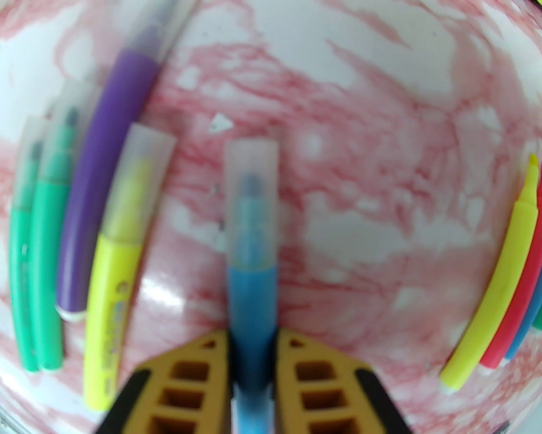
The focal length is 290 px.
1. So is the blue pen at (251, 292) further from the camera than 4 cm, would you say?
yes
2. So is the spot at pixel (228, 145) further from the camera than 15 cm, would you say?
no
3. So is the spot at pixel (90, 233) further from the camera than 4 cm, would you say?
yes
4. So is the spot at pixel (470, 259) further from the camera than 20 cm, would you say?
no
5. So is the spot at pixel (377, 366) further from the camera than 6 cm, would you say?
yes
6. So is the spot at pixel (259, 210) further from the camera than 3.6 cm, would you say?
yes
